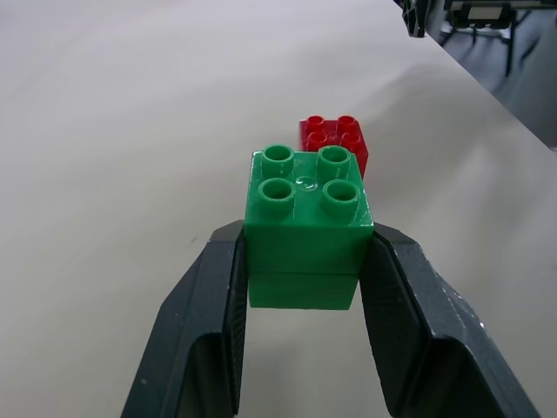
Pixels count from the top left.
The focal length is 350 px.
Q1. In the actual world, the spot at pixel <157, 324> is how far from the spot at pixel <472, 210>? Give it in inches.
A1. about 6.6 inches

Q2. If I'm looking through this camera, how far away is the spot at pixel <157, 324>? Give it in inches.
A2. about 2.5 inches

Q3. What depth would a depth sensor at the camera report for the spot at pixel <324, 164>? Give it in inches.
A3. about 3.9 inches

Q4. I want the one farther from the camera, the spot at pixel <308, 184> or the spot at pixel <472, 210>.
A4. the spot at pixel <472, 210>

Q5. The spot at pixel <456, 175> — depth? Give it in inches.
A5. about 7.8 inches

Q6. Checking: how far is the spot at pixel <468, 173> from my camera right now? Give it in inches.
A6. about 7.8 inches

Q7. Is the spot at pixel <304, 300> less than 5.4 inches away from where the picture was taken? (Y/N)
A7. Y

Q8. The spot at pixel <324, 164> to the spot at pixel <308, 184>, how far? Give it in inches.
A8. about 0.3 inches

